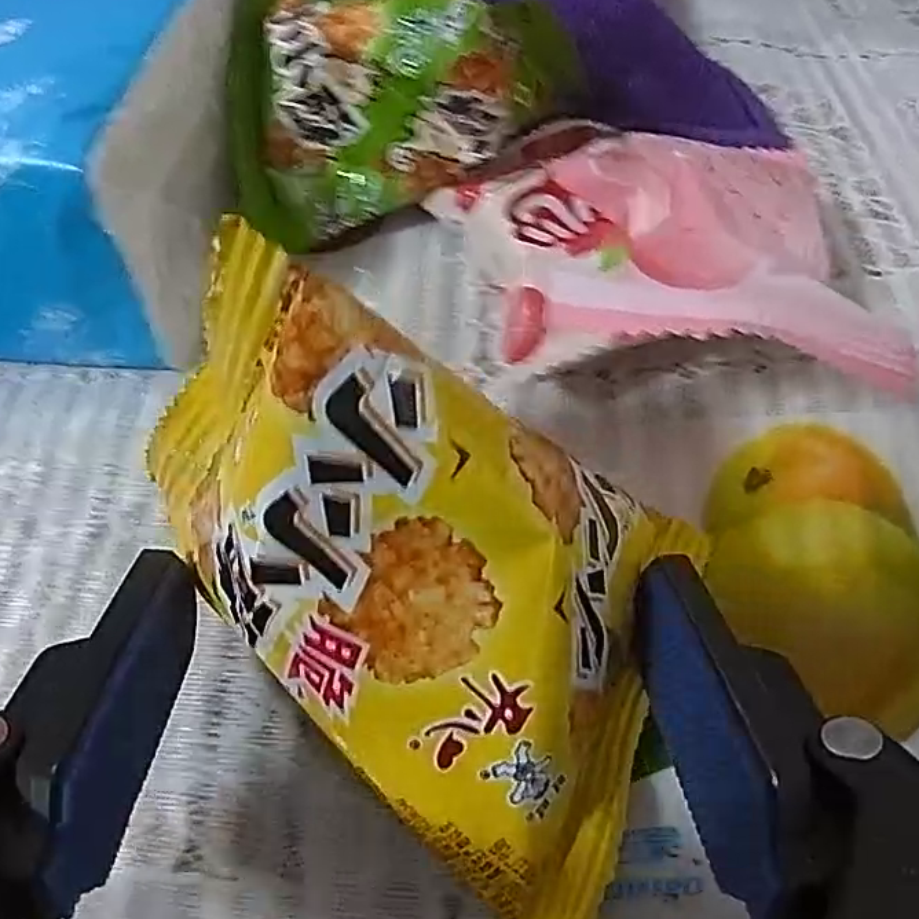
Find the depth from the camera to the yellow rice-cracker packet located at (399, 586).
about 8.8 cm
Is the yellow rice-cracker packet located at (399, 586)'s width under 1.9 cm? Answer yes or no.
no
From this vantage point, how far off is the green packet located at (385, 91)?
about 16.6 cm
